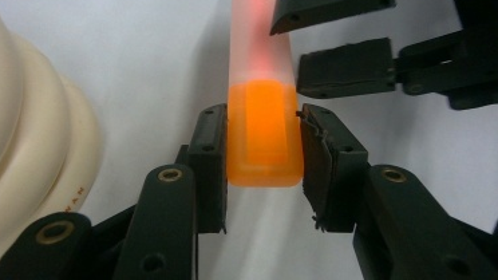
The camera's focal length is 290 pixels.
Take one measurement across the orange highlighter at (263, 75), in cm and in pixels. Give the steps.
Real size ≈ 2.2 cm
Opposite edges: (229, 75), (293, 75)
Size in pixels = 293 − 229 = 64 px
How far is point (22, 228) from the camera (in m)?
0.115
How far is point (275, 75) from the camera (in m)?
0.095
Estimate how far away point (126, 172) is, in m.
0.161
